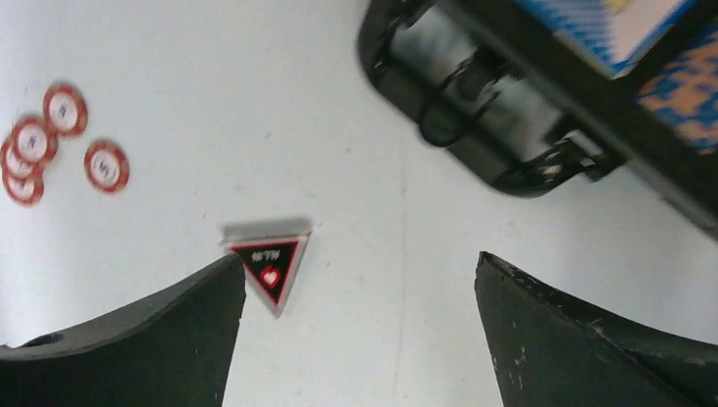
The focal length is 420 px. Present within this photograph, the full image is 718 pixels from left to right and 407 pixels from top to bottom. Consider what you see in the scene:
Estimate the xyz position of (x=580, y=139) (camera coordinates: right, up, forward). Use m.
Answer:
(0.106, 0.031, 0.200)

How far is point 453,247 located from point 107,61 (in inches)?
11.02

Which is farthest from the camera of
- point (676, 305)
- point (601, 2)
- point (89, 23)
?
point (89, 23)

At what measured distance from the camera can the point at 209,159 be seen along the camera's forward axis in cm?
30.4

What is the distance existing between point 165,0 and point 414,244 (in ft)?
0.771

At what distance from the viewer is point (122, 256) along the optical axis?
1.121 ft

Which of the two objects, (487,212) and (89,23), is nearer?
(487,212)

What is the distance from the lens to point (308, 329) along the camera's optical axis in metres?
0.314

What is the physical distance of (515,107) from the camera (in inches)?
9.69

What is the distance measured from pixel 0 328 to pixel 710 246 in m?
0.574

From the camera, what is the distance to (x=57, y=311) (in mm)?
373

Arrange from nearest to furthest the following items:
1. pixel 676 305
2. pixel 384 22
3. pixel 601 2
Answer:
pixel 601 2, pixel 384 22, pixel 676 305

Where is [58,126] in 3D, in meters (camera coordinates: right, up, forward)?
(-0.235, 0.060, 0.327)

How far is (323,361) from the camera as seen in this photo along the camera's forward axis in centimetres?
31.7

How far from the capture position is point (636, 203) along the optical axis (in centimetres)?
24.2

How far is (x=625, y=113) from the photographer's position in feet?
0.607

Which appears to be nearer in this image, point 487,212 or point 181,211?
point 487,212

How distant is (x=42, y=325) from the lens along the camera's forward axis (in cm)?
38.1

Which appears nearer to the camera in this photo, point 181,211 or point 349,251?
point 349,251

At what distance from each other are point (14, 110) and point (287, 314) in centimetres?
27.4

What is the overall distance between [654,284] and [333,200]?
0.206 m

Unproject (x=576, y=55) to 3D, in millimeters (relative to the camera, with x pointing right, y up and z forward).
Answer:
(96, 65, 185)

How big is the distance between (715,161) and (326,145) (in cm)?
20.4
